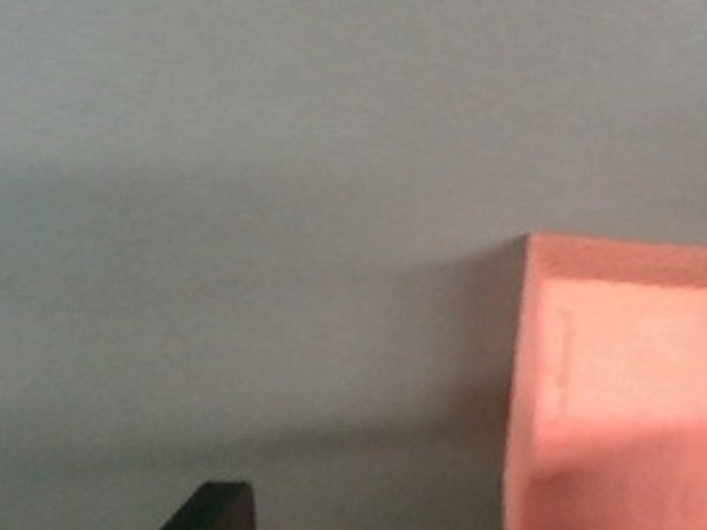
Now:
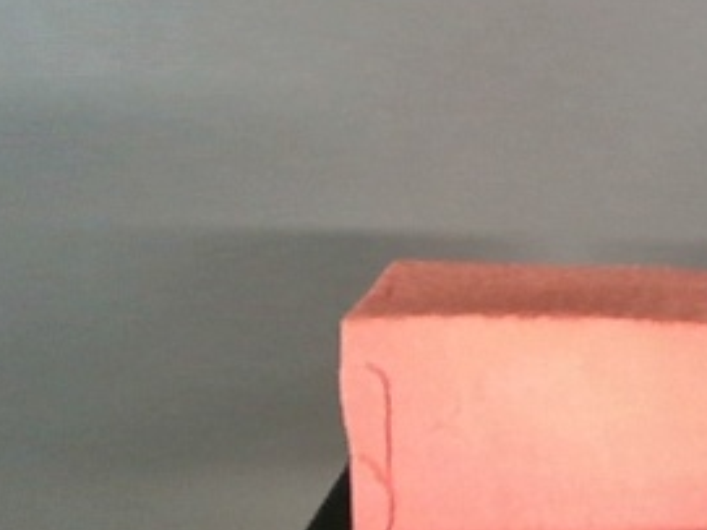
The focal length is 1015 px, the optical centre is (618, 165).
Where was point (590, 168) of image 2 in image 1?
[152, 27]
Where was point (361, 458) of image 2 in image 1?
moved
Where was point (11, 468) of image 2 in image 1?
out of view
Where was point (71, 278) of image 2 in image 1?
out of view
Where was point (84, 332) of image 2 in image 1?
out of view
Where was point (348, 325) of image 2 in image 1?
moved
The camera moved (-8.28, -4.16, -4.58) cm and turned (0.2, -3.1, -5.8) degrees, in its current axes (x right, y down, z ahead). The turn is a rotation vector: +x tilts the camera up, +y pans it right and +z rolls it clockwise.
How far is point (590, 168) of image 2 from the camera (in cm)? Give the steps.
In image 1: (152, 27)
Lens distortion: small
With the camera's turn undone = (152, 27) rotated by (-0.2, 3.1, 5.8) degrees = (233, -9)
Shift in x = 233 - 590 = -357 px
Pixels from centre = 233 - 618 = -385 px
Depth = (focal length * move right - pixels from centre * move ahead) / shift = (1015 * (-8.28) - (-385) * (-4.58)) / (-357) = (-8404.2 - 1763.3) / (-357) = -10167.5 / (-357) = 28.5 cm
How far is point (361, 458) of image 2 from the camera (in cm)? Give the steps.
In image 1: it moved, so can't triangulate
Depth by eye ~ 13.1 cm
